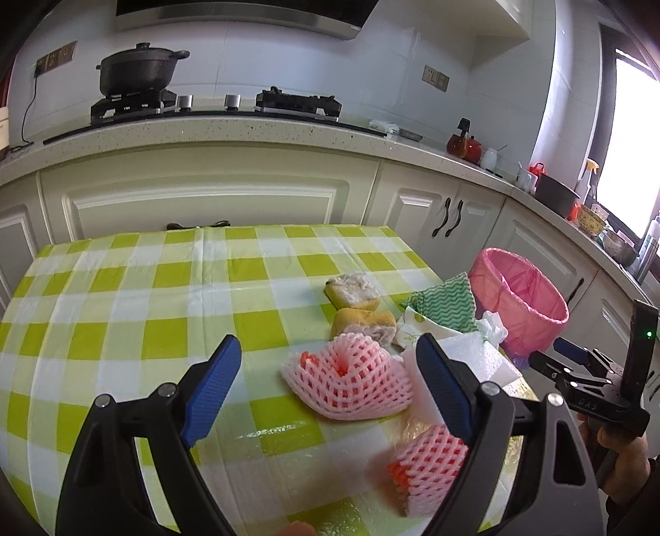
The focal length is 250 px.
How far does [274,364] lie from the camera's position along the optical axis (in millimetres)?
251

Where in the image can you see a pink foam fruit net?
[347, 379]

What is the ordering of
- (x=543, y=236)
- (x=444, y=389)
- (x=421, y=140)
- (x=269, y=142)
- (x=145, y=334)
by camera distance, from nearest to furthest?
(x=444, y=389) → (x=145, y=334) → (x=269, y=142) → (x=543, y=236) → (x=421, y=140)

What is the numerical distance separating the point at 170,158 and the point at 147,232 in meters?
0.14

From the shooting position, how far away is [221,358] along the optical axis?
9.4 centimetres

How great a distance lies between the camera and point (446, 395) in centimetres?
7.8

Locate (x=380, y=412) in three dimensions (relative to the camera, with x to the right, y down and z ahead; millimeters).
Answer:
(43, 117, 186)

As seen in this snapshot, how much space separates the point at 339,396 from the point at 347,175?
442 mm

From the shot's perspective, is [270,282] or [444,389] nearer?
[444,389]

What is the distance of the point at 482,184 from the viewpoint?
0.63 m

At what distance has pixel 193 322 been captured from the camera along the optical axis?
0.872 feet

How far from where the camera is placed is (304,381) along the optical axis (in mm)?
189

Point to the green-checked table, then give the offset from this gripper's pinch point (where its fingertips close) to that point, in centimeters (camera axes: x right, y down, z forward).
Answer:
(124, 289), offset (-28.5, -1.0, 13.9)

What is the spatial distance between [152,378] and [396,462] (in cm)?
23.7

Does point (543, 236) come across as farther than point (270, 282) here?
Yes

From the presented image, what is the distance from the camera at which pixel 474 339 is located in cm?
18.4

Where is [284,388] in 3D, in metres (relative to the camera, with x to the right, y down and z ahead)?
(-0.044, 0.115, 0.230)

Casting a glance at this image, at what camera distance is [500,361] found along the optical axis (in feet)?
0.78

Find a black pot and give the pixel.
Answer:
[136,70]

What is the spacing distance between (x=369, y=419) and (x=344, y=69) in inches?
44.76
